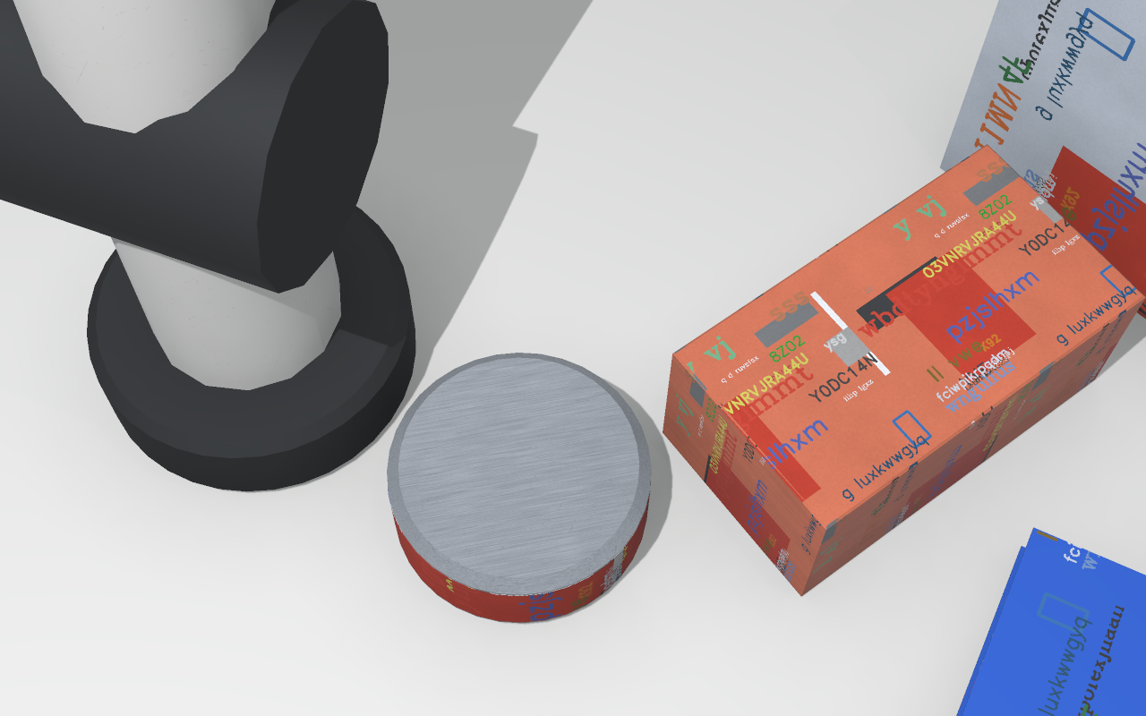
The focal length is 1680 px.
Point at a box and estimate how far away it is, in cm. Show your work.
Position in the image: (894, 365)
Edge pixels: (713, 492), (1072, 227)
Apparent size = sqrt((1072 - 713)**2 + (492 - 227)**2) = 446 px
True size ~ 14.6 cm
Depth = focal length * true size / apparent size = 1680 * 14.6 / 446 = 55.0 cm
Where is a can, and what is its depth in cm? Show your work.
Position in the image: (519, 487)
Edge pixels: (519, 353), (519, 622)
Apparent size = 622 - 353 = 269 px
True size ~ 8.8 cm
Depth = focal length * true size / apparent size = 1680 * 8.8 / 269 = 55.0 cm
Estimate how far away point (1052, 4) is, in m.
0.53
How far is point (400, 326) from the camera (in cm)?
56.1
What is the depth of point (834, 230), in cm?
61.9
